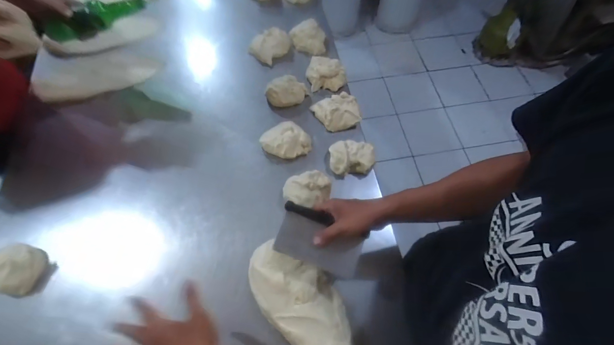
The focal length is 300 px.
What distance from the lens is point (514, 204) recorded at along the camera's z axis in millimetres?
320

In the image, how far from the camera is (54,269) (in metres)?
0.644

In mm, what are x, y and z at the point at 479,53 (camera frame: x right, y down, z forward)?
(1192, -821, 2108)

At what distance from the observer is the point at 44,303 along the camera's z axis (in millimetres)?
625

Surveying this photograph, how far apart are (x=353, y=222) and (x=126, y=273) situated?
0.496 m

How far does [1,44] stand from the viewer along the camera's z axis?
519 millimetres

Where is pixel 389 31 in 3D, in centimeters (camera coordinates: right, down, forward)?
(58.6, -99.6, 215.5)

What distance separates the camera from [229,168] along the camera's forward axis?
2.571 feet

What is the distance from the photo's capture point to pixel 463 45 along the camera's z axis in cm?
224.4

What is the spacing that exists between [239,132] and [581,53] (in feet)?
7.592

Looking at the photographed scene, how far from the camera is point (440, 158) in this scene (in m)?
1.785

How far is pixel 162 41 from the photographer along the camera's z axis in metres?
0.950

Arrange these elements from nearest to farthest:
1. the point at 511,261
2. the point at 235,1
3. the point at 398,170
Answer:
the point at 511,261 < the point at 235,1 < the point at 398,170

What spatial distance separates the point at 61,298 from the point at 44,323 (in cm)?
5.2

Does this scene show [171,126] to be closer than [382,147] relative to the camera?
Yes

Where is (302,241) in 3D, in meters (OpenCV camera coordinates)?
(-0.007, 0.124, 0.545)

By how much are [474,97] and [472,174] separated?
1.734 metres

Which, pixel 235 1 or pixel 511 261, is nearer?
pixel 511 261

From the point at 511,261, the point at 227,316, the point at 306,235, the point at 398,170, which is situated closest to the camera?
the point at 511,261

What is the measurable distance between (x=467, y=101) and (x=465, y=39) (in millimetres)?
656

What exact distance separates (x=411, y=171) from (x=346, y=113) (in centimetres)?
113.7

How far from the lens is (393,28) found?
214.5 cm

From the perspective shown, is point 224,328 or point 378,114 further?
point 378,114
